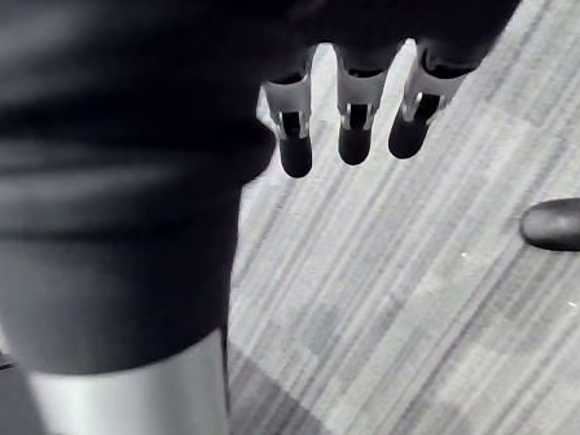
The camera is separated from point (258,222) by 71.3 centimeters.
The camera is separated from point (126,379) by 5.9 centimeters.
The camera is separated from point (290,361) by 67.5 centimeters.
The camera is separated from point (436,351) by 57.0 centimeters.
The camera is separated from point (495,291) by 54.2 centimeters.
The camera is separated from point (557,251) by 51.7 centimeters.
